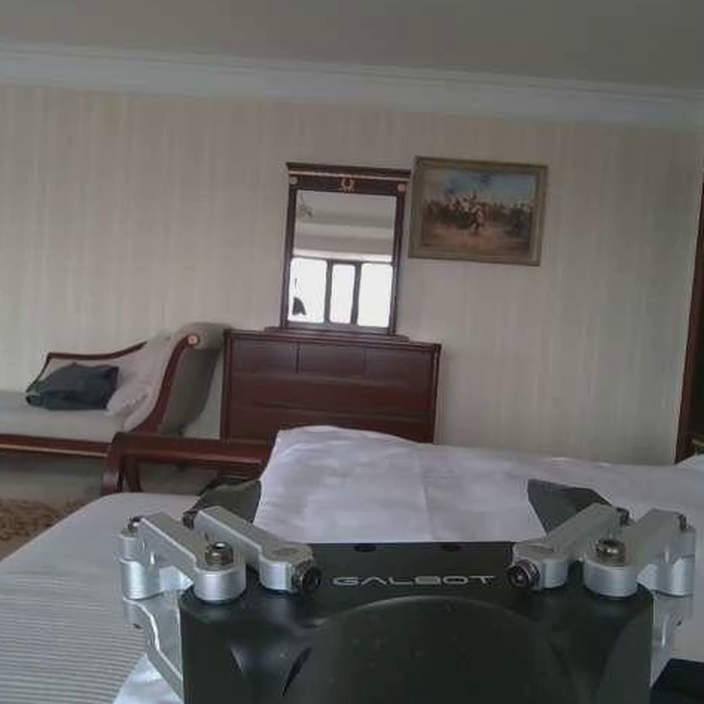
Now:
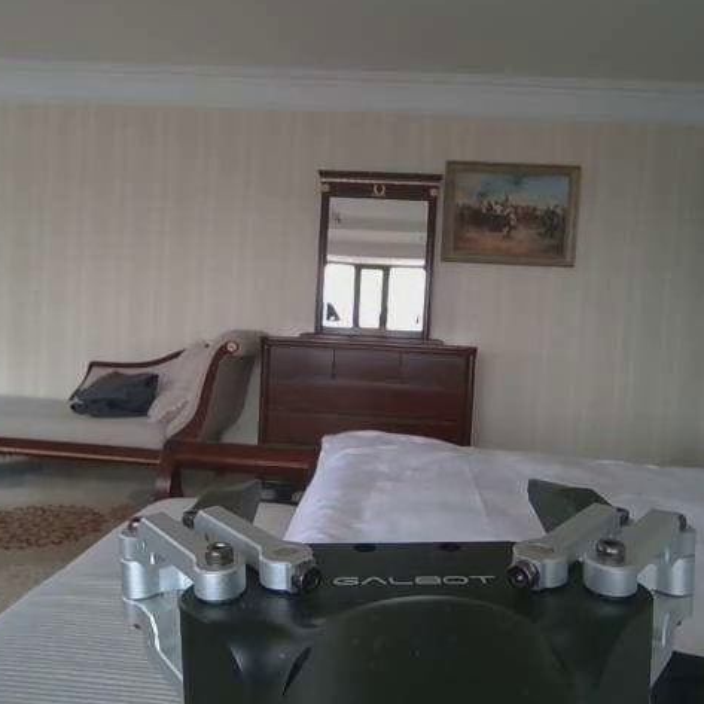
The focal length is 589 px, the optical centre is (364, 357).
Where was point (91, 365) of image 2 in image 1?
[49, 356]
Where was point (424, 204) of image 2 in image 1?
[393, 200]
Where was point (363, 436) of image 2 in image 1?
[317, 431]
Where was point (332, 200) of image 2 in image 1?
[299, 193]
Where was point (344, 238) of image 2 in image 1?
[311, 233]
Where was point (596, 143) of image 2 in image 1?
[563, 143]
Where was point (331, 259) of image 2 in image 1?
[297, 253]
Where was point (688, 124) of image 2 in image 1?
[653, 127]
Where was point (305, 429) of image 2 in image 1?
[268, 424]
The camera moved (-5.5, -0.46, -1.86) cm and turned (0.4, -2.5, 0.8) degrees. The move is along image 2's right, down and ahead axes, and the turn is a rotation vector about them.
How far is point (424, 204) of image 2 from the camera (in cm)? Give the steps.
Match in image 1: (393, 200)
Lens distortion: small
With the camera's turn undone = (393, 200) rotated by (-0.4, 2.5, -0.8) degrees = (417, 203)
Disparity in x = 417 - 424 = -7 px, too small to triangulate
Depth: about 356.8 cm
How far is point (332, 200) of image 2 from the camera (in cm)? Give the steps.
Match in image 1: (299, 193)
Lens distortion: small
With the camera's turn undone = (299, 193) rotated by (-0.4, 2.5, -0.8) degrees = (323, 199)
Disparity in x = 323 - 332 = -9 px, too small to triangulate
Depth: about 359.2 cm
